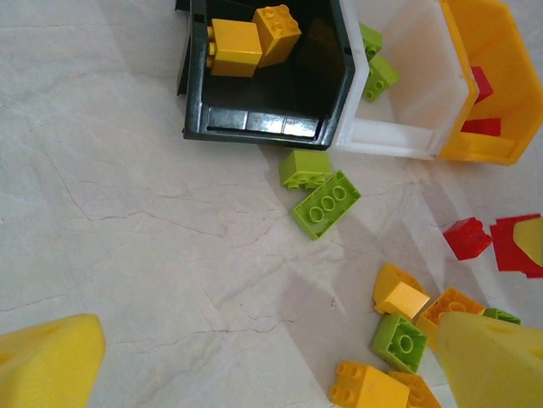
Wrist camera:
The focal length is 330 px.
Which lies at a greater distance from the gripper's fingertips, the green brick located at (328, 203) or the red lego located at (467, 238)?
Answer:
The red lego
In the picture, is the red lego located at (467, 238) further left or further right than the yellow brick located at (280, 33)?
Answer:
Right
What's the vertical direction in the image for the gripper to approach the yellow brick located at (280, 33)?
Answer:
Up
